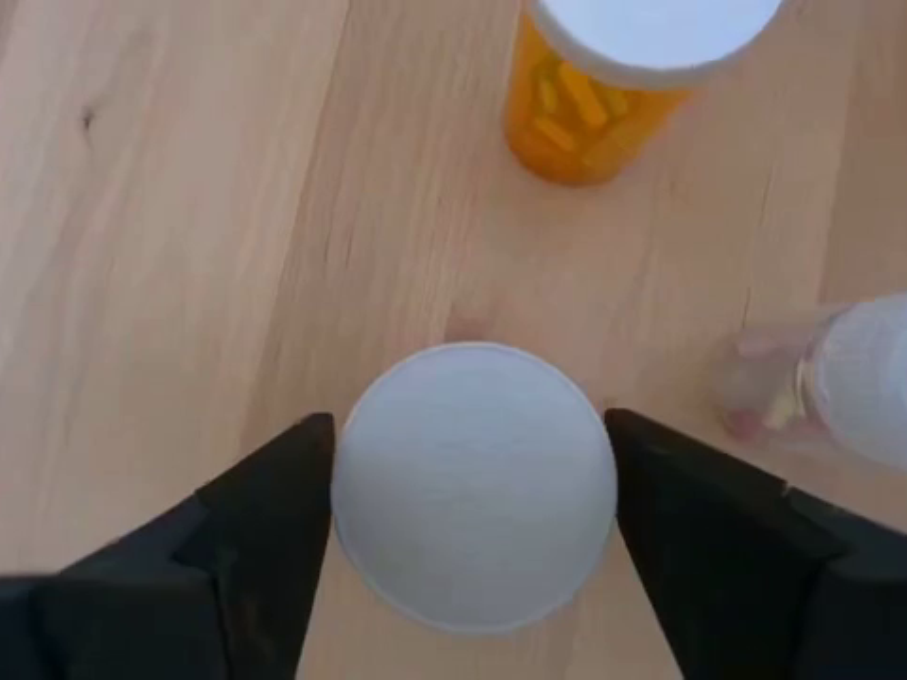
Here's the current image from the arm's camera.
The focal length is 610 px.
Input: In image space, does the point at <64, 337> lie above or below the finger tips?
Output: Above
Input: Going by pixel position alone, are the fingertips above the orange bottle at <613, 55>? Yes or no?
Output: No
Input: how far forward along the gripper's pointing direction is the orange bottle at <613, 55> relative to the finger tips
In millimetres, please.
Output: 16
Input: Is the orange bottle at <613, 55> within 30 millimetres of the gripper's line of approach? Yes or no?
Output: No
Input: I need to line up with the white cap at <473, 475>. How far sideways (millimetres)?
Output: left 2
